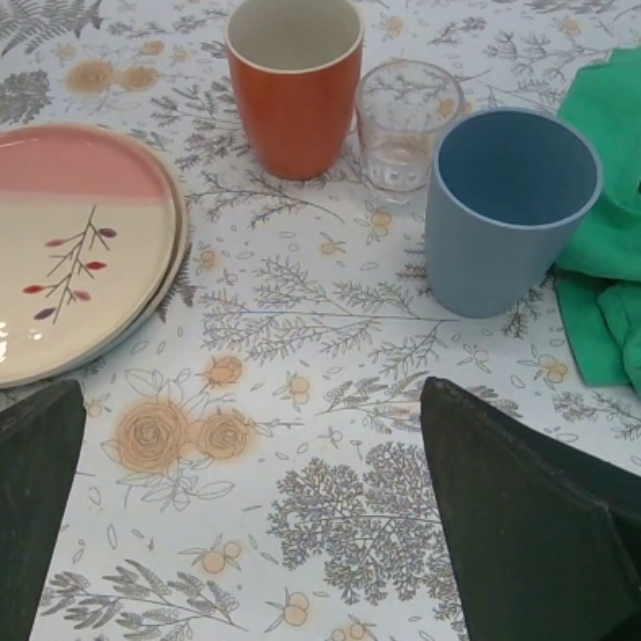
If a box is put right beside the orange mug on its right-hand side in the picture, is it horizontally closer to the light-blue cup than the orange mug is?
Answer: yes
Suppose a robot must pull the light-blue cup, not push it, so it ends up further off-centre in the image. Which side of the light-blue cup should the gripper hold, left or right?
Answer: right
